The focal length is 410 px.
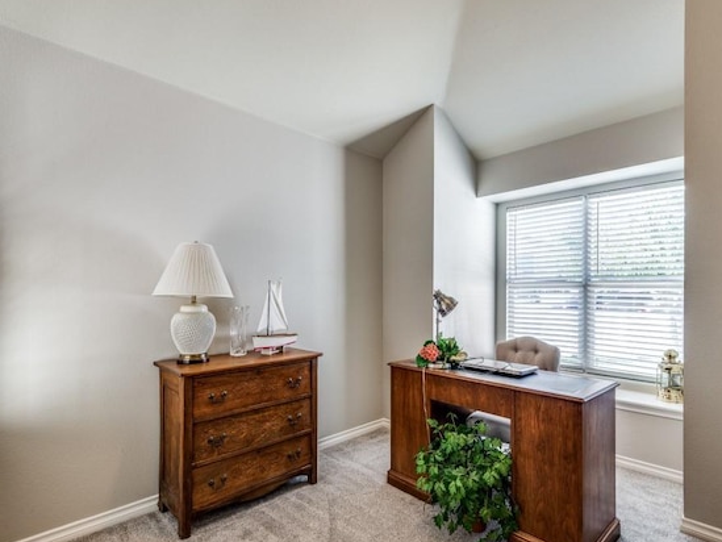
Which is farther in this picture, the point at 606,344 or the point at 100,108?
the point at 606,344

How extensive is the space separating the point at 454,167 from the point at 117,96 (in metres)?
2.51

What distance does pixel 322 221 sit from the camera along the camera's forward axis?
11.1 feet

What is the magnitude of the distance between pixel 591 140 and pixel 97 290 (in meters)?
3.55

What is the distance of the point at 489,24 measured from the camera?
2613 mm

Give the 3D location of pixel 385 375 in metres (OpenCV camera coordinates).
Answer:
(0.24, 0.98, 3.78)

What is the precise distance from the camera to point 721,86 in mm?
2046

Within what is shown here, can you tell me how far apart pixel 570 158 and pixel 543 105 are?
497 mm

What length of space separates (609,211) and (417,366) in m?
2.26

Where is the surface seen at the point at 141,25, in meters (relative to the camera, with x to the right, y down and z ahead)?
(-1.13, -1.27, 2.17)

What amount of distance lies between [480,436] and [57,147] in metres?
2.68

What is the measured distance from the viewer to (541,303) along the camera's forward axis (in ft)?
12.5

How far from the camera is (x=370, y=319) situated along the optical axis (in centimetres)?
371

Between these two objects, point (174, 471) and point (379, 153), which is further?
point (379, 153)

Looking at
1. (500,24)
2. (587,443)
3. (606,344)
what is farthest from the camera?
(606,344)

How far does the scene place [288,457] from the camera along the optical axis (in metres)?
2.55

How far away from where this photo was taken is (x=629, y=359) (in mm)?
3253

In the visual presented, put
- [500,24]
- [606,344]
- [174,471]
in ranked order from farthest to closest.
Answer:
1. [606,344]
2. [500,24]
3. [174,471]

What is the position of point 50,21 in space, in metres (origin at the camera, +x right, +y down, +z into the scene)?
(-1.50, -1.20, 2.04)

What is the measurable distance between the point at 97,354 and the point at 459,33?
2920 mm

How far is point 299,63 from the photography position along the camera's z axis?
103 inches

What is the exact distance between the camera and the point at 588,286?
11.5 feet
